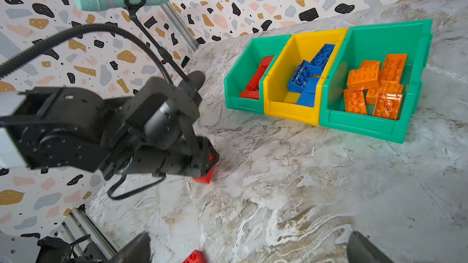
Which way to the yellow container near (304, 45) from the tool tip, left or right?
right
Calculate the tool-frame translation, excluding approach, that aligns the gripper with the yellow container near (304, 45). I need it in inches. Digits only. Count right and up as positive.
(4.7, 1.8)
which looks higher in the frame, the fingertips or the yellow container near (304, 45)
the yellow container near (304, 45)
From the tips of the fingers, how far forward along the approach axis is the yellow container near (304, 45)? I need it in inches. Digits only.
16.4
